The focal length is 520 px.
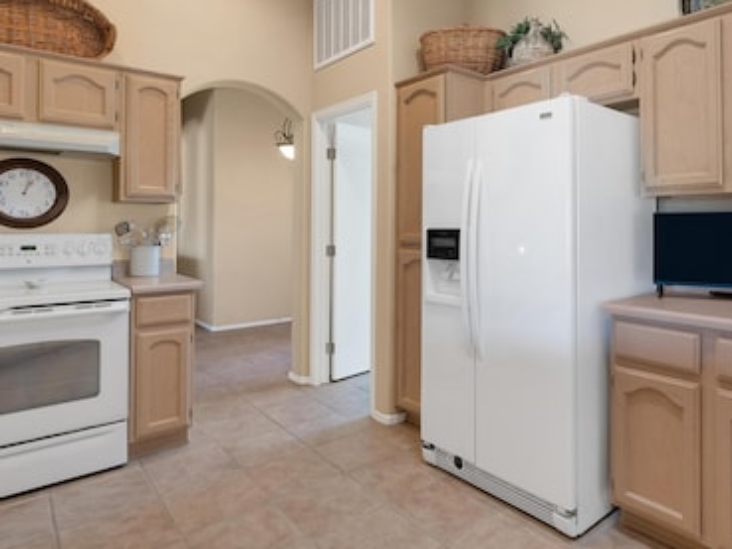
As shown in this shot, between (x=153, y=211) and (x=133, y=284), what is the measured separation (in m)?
0.69

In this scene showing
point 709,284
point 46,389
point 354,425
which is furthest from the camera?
point 354,425

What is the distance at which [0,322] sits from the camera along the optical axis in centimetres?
267

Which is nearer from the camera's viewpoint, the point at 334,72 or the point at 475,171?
the point at 475,171

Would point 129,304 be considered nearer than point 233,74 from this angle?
Yes

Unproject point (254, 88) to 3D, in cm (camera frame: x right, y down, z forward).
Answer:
(-76, -136, 383)

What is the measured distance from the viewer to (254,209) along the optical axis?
646cm

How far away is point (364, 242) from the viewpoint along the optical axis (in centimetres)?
412

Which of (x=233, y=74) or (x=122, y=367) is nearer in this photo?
(x=122, y=367)

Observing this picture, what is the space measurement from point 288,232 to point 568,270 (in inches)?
201

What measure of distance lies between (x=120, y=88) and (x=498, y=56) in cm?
216

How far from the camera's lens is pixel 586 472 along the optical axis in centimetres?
206

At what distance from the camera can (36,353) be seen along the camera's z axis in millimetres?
2765

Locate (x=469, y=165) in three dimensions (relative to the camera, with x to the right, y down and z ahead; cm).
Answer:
(49, -51, 234)

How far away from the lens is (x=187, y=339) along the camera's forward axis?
3142 millimetres

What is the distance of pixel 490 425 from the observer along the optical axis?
2348 mm

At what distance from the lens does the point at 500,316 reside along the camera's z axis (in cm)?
225

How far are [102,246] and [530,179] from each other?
2521 mm

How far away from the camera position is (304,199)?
398 centimetres

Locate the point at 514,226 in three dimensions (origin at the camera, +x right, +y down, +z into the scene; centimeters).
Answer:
(65, -21, 215)

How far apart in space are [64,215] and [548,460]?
2960 mm

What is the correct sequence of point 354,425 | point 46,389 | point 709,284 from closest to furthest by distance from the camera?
1. point 709,284
2. point 46,389
3. point 354,425

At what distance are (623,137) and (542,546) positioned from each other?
1727 millimetres
